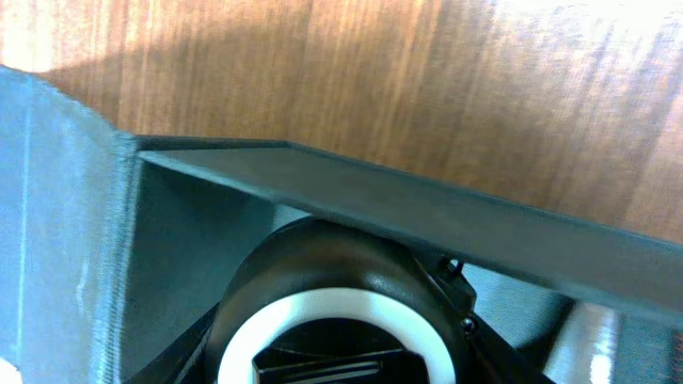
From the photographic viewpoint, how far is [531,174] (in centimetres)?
12.9

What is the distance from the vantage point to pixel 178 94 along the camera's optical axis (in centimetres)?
17.2

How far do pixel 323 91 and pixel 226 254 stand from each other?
78 millimetres

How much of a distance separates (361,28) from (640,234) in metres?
0.129

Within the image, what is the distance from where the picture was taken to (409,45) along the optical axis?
136mm

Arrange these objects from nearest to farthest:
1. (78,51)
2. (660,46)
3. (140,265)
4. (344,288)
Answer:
(344,288) → (140,265) → (660,46) → (78,51)

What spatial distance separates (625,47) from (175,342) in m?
0.158

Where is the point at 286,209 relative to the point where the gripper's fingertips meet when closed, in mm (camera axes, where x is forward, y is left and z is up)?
(60, 24, 26)

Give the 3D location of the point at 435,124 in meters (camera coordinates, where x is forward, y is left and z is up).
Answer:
(0.137, -0.037, 0.027)

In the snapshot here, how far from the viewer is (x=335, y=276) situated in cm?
6.7

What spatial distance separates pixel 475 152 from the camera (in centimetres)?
13.4

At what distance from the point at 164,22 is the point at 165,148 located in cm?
11.6

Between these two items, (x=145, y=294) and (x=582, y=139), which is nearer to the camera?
(x=145, y=294)

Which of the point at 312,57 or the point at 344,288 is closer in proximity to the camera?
the point at 344,288

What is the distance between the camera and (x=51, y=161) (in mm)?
198

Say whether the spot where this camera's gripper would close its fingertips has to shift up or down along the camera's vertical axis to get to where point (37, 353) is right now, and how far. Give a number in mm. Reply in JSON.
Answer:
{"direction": "down", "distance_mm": 73}

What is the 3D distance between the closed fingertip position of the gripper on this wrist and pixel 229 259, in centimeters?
5.8

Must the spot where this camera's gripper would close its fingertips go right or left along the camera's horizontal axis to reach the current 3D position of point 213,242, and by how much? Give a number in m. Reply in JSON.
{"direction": "left", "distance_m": 0.044}

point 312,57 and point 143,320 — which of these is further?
point 312,57

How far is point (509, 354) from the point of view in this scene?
6.3 cm

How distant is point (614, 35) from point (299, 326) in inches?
5.38

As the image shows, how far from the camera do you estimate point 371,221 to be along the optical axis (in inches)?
2.76

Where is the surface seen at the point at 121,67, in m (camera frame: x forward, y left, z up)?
(0.180, 0.116, 0.066)

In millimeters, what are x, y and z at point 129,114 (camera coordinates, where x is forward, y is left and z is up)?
(183, 113, 42)

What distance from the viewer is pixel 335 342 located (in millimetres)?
69

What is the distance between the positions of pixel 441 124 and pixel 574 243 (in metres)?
0.066

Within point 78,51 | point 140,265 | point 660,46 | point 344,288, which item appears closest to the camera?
point 344,288
